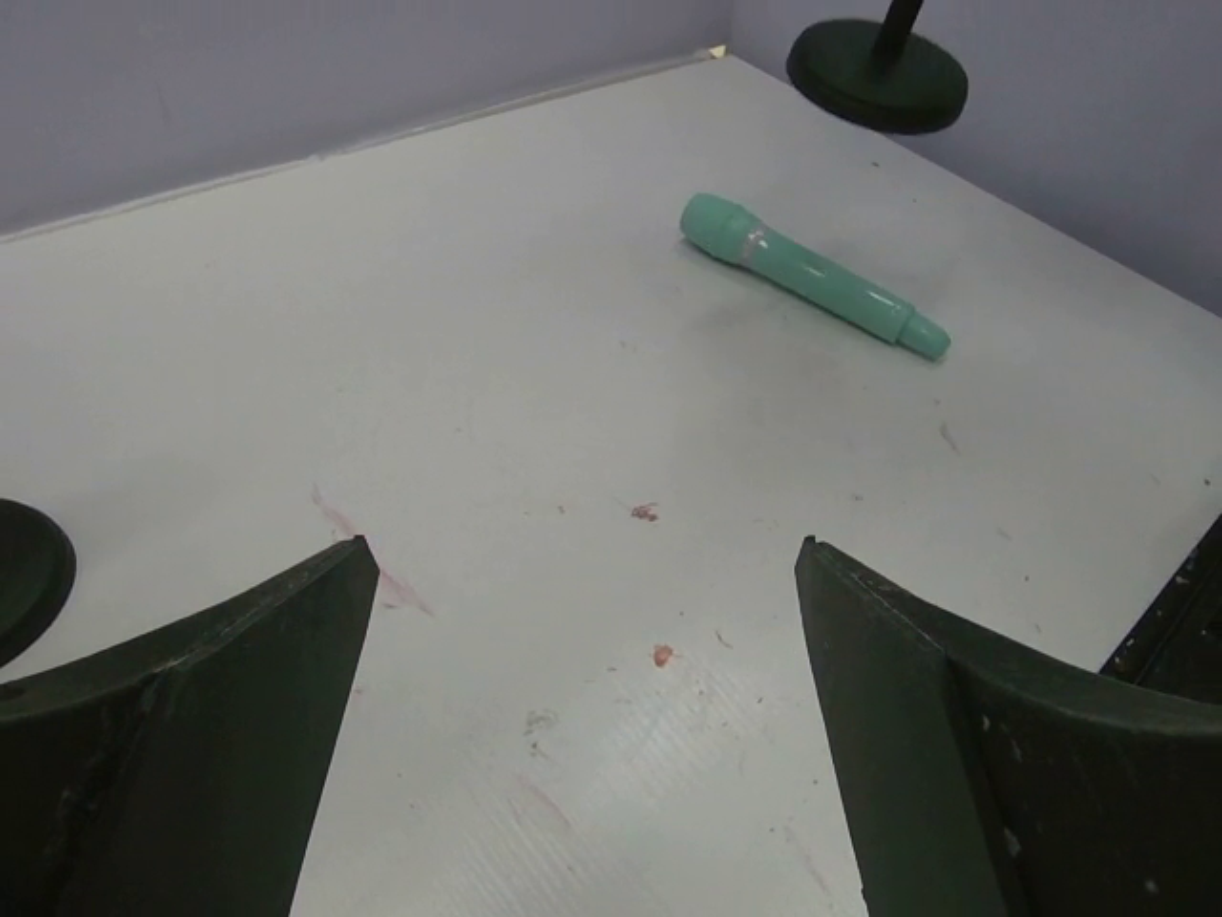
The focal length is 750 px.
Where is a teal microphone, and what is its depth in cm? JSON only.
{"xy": [715, 224], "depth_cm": 60.6}
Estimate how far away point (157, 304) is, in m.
0.527
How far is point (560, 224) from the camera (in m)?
0.644
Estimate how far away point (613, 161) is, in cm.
72.5
